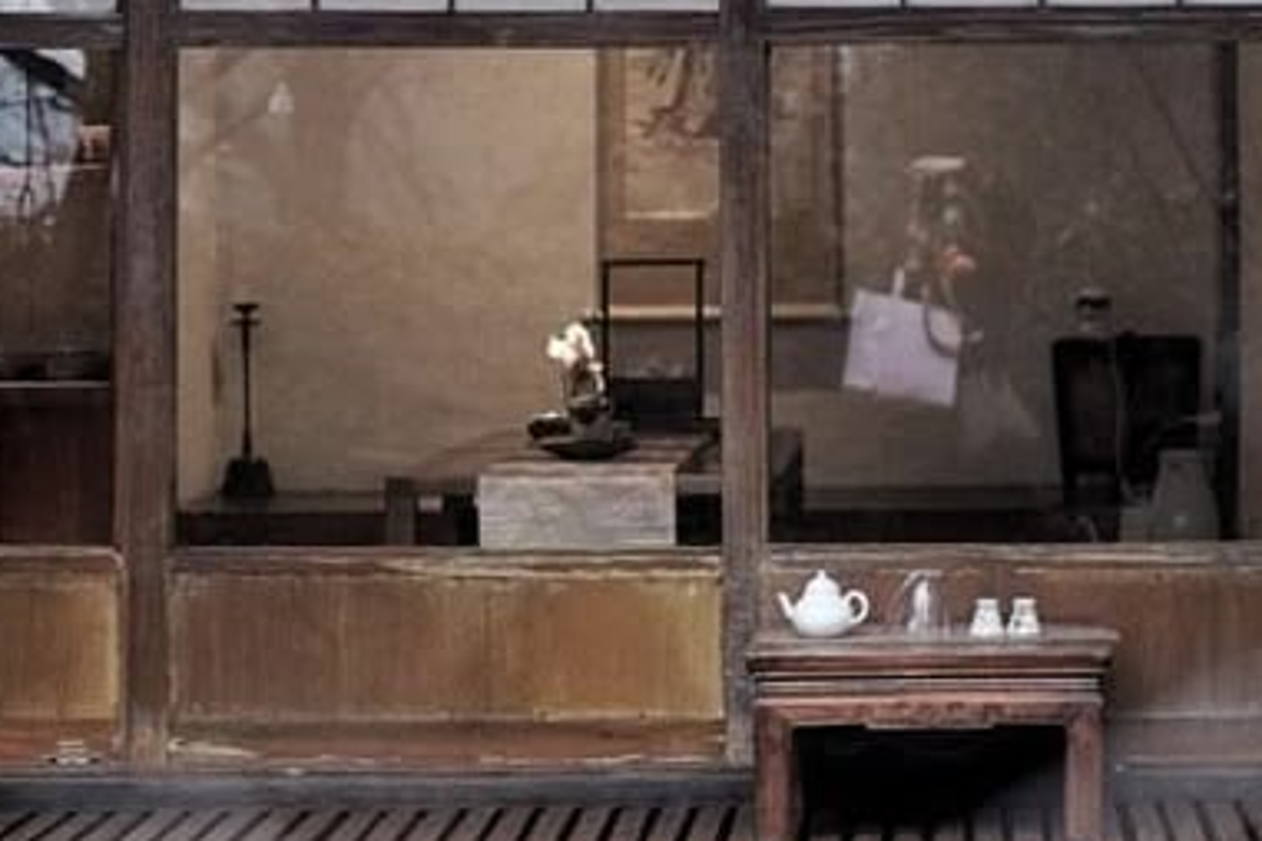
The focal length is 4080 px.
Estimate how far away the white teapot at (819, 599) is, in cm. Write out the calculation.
Edge pixels: (779, 603), (870, 603)
Actual size ≈ 19.3 cm
Size in the image = 870 - 779 = 91 px
Depth = focal length · actual size / size in the image = 4080 · 19.3 / 91 = 865.3 cm
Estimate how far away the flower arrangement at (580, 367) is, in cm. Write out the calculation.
Edge pixels: (564, 324), (594, 415)
Actual size ≈ 23.3 cm
Size in the image = √((594 - 564)² + (415 - 324)²) = 96 px
Depth = focal length · actual size / size in the image = 4080 · 23.3 / 96 = 990.2 cm
